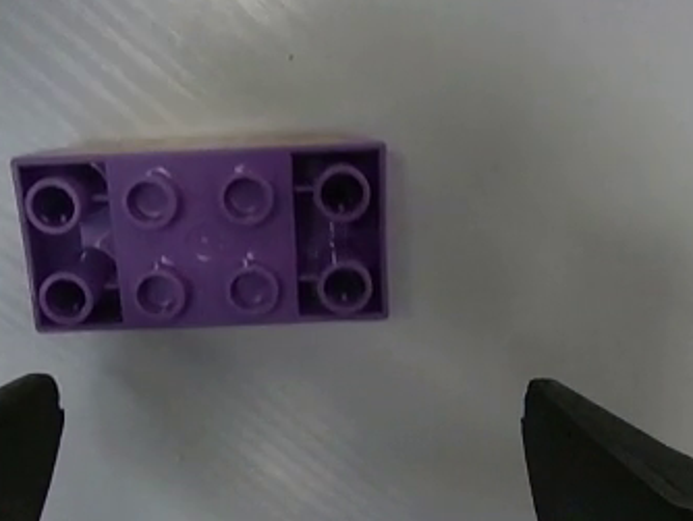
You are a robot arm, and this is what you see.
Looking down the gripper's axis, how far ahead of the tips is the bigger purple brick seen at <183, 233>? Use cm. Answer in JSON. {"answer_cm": 1.5}
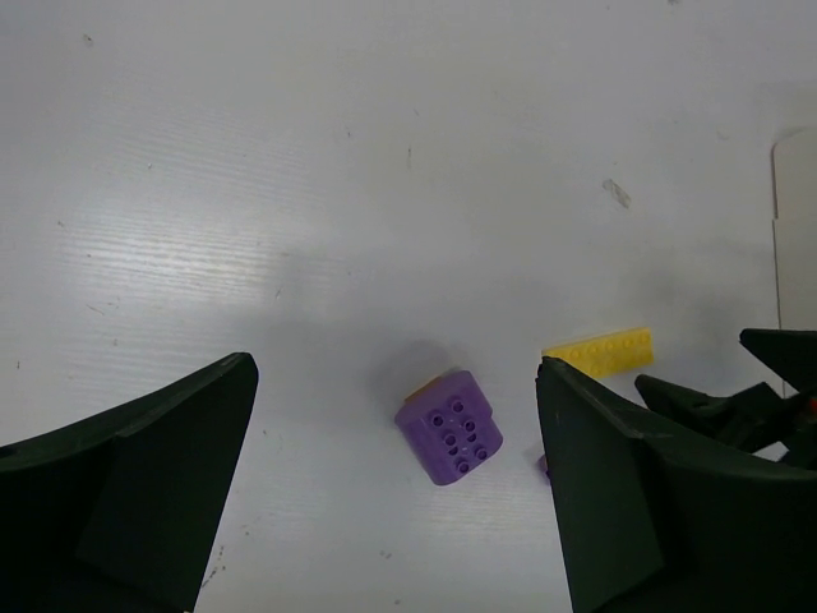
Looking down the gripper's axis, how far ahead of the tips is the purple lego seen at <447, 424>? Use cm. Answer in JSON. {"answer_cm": 7.0}
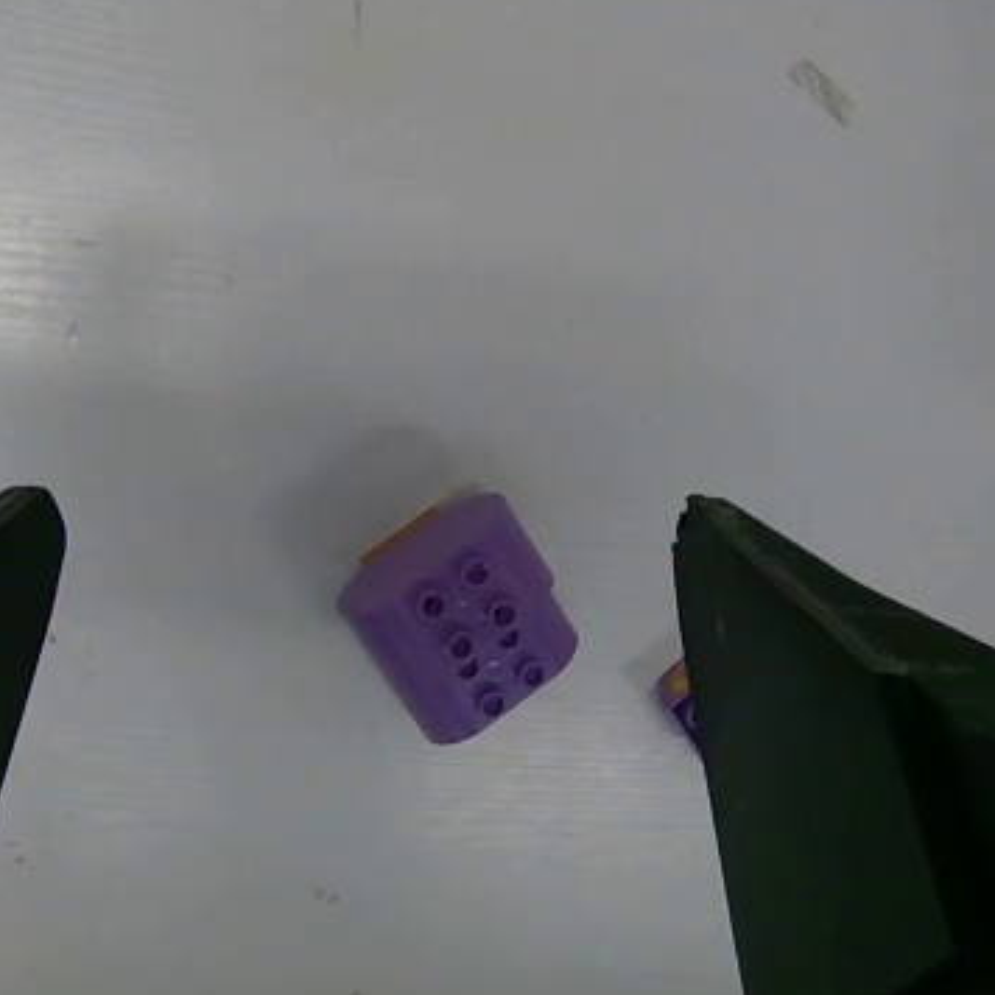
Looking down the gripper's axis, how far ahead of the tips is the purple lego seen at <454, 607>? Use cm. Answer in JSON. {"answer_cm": 7.7}
